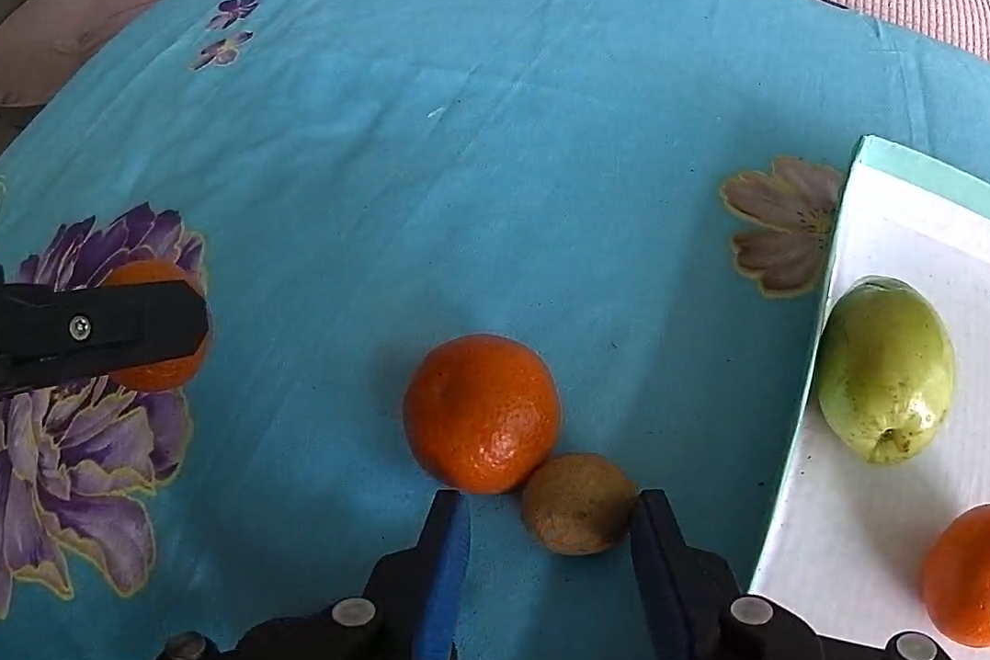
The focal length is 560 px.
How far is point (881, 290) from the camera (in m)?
0.120
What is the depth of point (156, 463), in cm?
14.8
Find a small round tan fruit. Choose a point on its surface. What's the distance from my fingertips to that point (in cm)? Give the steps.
Where the fingertips would meet: pixel (548, 517), depth ≈ 12.9 cm
Small round tan fruit: pixel (574, 499), depth ≈ 12.2 cm
Ahead = object depth - fingertip depth = 12.2 - 12.9 = -0.7 cm
Right of the fingertips ≈ 0.6 cm
Down from the fingertips ≈ -0.6 cm
Distance = sqrt(ahead^2 + right^2 + down^2) = sqrt((-0.7)^2 + 0.6^2 + (-0.6)^2) = 1.1 cm
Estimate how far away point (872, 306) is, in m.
0.118
